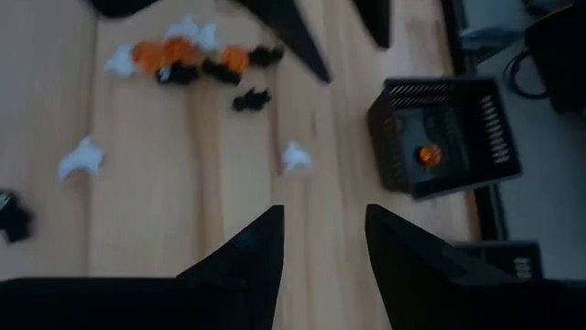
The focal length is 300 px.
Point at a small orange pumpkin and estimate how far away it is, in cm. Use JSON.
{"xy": [234, 55], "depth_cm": 26.3}
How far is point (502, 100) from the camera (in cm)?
31.8
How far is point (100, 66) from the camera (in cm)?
23.3
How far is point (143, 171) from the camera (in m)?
0.229
